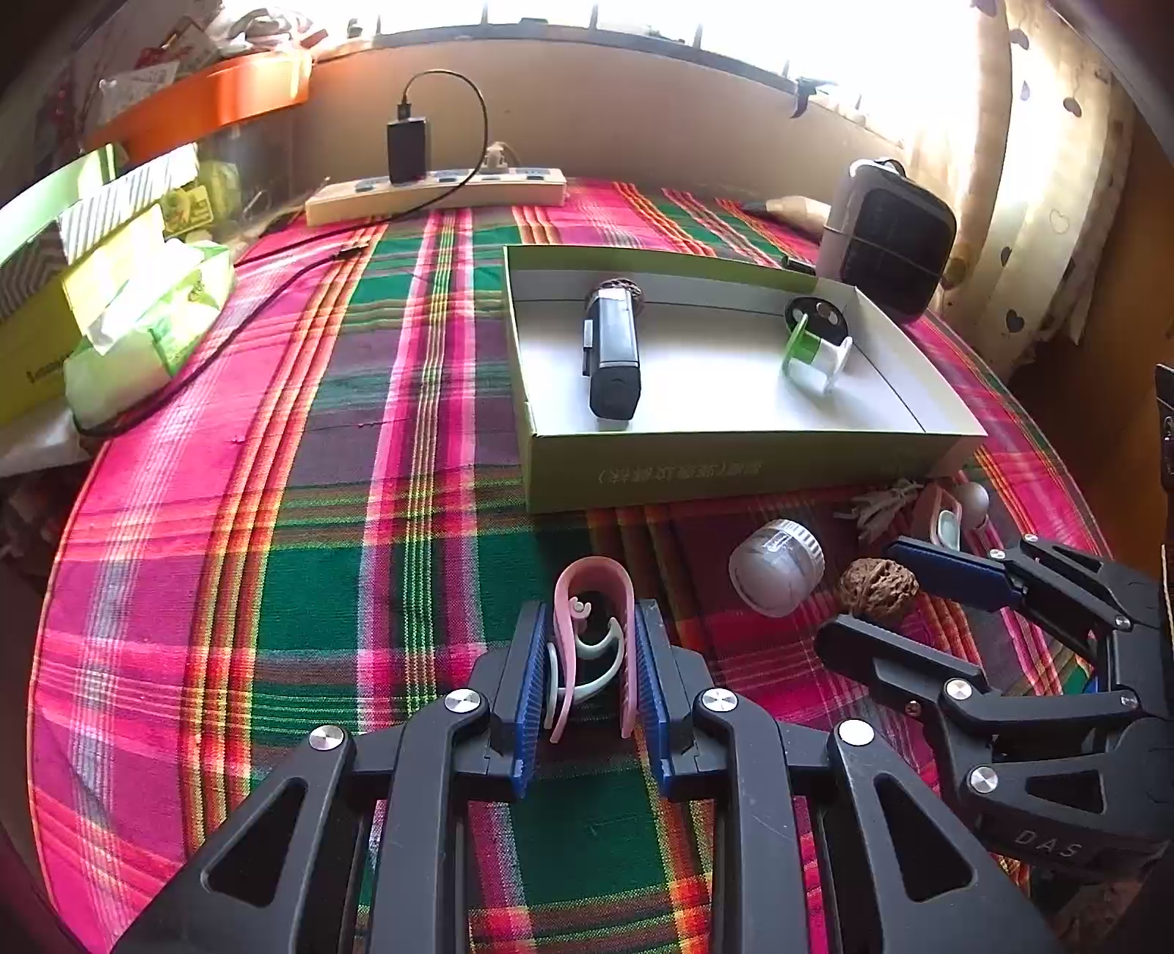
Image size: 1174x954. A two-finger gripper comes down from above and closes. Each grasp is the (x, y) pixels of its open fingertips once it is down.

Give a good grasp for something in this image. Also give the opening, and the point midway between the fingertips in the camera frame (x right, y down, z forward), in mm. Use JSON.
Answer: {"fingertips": [[699, 573], [823, 592]], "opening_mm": 46, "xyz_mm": [58, 27, 137]}

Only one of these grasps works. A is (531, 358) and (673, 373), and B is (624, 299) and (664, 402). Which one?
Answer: A

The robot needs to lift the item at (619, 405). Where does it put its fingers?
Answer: [[555, 356], [650, 365]]

